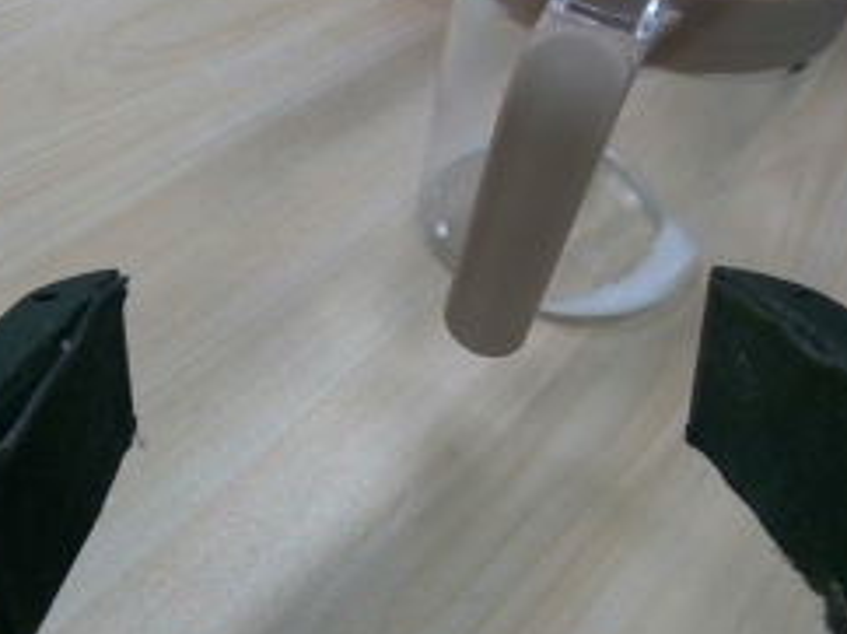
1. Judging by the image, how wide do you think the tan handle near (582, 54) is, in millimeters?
17 millimeters
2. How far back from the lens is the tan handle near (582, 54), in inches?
4.5 inches
